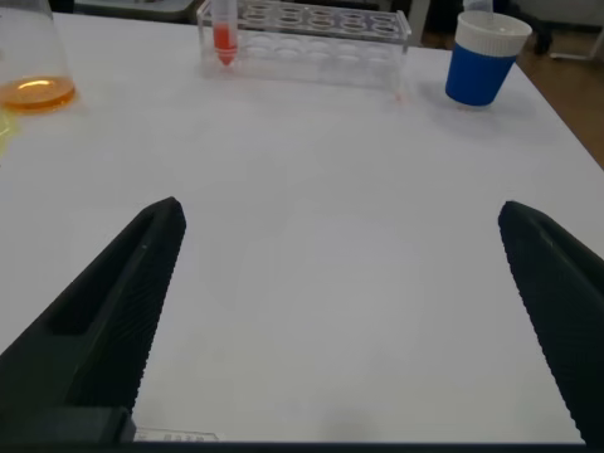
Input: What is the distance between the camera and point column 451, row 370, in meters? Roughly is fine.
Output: ~0.25 m
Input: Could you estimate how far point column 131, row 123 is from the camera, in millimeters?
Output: ~415 mm
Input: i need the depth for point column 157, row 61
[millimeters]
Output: ~527 mm
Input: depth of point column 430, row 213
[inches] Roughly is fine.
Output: ~14 in
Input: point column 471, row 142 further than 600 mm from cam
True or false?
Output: false
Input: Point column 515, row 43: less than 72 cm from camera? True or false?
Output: true
